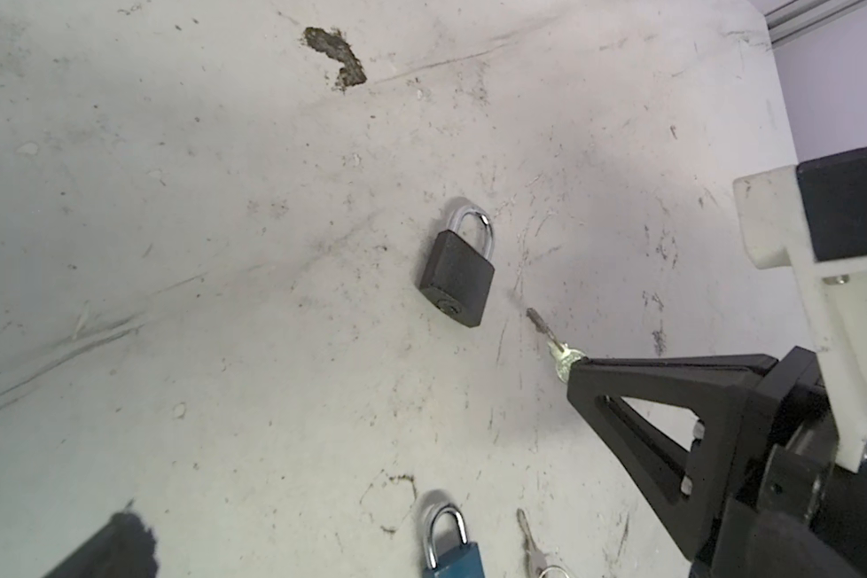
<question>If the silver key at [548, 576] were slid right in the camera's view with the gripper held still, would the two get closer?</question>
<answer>no</answer>
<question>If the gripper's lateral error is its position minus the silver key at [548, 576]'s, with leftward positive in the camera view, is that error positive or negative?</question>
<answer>positive</answer>
